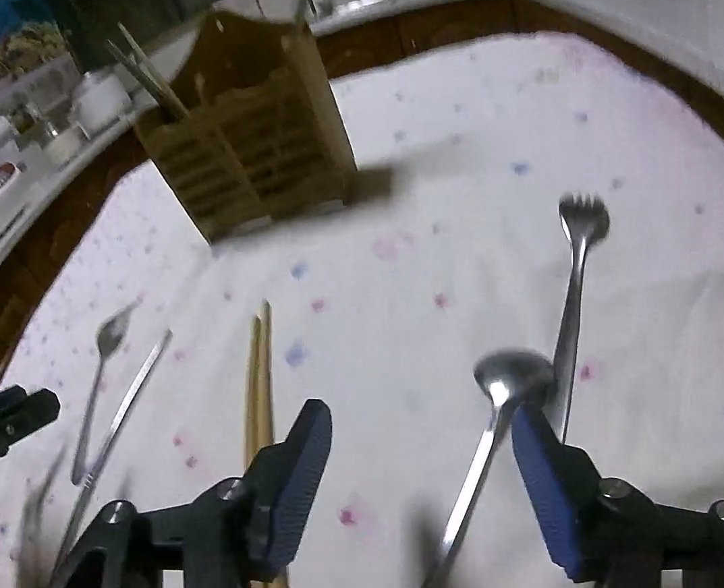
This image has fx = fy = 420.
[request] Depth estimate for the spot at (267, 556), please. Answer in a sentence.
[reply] The spot at (267, 556) sits about 6.6cm away.
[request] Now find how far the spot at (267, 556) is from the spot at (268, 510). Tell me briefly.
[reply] Just about 1.0cm.
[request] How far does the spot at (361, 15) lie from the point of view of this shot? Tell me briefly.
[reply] Estimated at 105.2cm.
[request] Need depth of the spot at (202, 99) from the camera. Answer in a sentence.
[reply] It's 26.4cm away.
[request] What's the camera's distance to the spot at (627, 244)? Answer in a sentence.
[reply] It's 19.4cm away.
